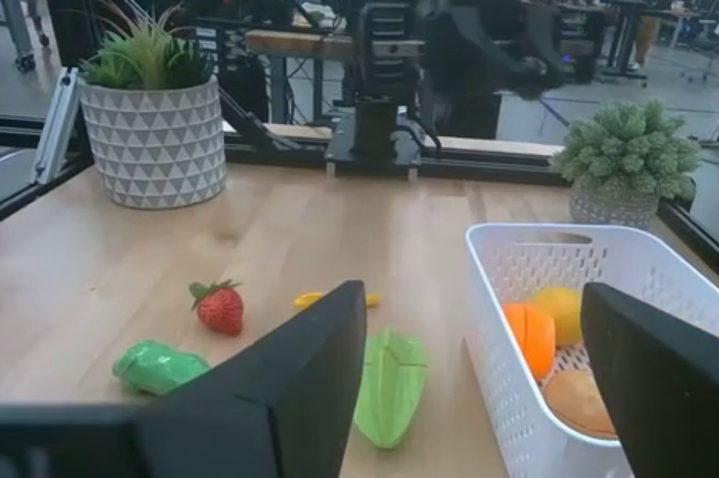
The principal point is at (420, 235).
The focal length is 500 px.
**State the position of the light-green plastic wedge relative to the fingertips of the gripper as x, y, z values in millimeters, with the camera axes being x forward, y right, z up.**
(185, -24, -67)

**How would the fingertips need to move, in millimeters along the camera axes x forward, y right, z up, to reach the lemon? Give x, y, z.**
(249, 91, -33)

